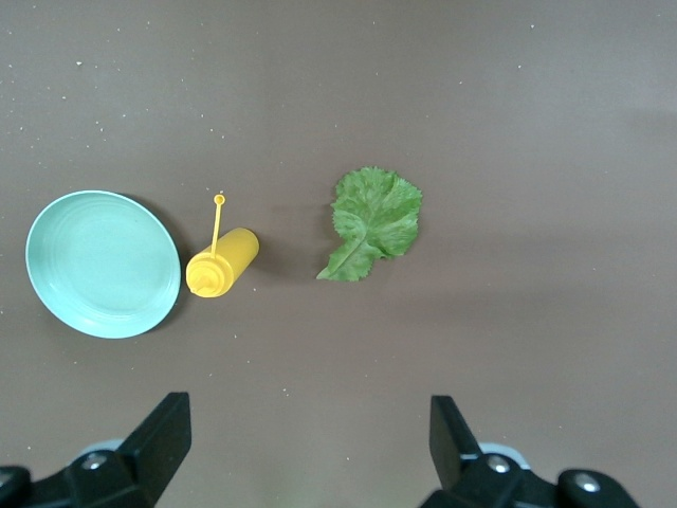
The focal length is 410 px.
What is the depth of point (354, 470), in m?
0.631
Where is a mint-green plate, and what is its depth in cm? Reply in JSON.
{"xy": [102, 259], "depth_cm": 54.4}
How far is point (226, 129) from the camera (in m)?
0.509
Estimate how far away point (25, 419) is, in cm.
60.7
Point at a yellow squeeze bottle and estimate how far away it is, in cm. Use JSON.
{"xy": [213, 270], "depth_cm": 39.7}
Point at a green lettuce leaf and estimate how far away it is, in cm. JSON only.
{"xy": [377, 205], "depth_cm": 52.3}
